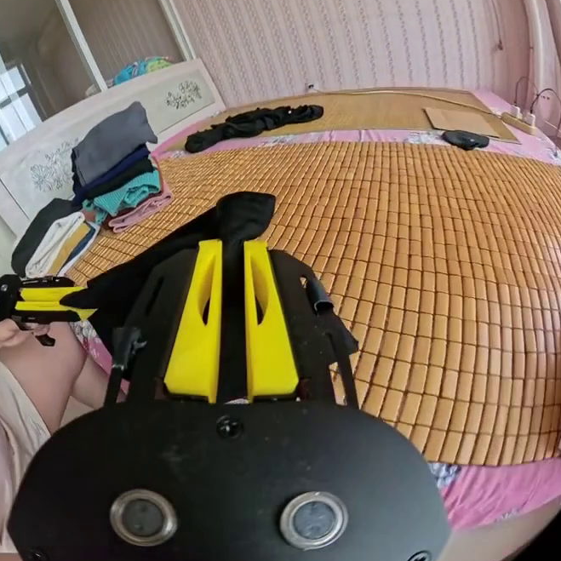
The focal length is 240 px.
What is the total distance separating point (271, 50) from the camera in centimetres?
130.3

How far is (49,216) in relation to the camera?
1.883ft

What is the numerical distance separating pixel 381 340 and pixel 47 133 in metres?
1.650

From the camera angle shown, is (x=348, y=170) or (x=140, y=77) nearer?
(x=348, y=170)

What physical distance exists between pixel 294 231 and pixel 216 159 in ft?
2.152

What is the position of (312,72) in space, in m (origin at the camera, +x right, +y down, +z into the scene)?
(0.337, -1.543, 1.385)

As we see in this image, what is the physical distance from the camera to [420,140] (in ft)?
2.310

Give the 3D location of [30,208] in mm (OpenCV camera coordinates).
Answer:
(-1270, -322, 727)

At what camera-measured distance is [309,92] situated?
152.4cm

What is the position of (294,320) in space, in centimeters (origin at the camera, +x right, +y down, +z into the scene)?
(0.5, 1.4, 8.2)

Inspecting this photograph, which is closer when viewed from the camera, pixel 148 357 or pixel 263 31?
pixel 148 357

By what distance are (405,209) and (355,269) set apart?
21.9 cm

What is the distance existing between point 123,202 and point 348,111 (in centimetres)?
117.3

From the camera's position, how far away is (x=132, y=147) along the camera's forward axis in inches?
23.67

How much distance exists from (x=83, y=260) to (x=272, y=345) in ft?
2.937

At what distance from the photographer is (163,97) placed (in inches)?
49.49

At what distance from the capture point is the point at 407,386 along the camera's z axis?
29.6 cm

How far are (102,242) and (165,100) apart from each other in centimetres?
133.8

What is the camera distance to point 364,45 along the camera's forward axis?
1.101 metres

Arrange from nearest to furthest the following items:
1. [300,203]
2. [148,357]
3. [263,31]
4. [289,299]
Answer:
1. [148,357]
2. [289,299]
3. [300,203]
4. [263,31]

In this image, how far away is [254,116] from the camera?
1093mm

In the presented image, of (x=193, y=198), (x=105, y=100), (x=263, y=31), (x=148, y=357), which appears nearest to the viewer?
(x=148, y=357)

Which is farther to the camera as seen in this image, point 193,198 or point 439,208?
point 193,198
